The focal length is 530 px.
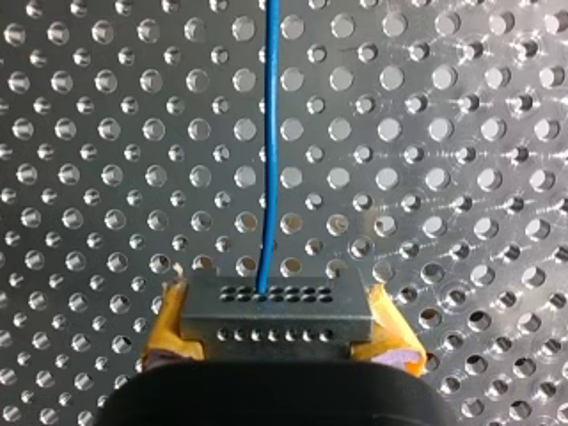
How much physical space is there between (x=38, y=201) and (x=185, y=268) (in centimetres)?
7.4

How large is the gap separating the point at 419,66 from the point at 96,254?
162 mm

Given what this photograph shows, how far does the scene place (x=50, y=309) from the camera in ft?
0.823

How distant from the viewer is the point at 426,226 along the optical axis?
227 millimetres

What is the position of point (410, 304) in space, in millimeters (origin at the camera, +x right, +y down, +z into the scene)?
(55, 40, 233)

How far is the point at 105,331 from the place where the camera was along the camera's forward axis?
250 millimetres

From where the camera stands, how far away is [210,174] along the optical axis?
0.762ft

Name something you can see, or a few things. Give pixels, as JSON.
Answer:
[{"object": "grey connector", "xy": [276, 307]}, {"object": "blue cable", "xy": [272, 134]}]

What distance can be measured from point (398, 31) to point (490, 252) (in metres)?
0.098

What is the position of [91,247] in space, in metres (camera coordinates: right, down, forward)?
(-0.089, 0.016, 0.243)

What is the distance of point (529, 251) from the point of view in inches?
8.82

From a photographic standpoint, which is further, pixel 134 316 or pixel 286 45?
pixel 134 316

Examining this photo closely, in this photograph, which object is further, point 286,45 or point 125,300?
point 125,300

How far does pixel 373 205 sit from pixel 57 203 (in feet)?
0.465

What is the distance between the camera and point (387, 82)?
21.9 centimetres

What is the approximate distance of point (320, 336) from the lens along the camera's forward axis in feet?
0.389

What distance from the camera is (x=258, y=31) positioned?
21.9 cm
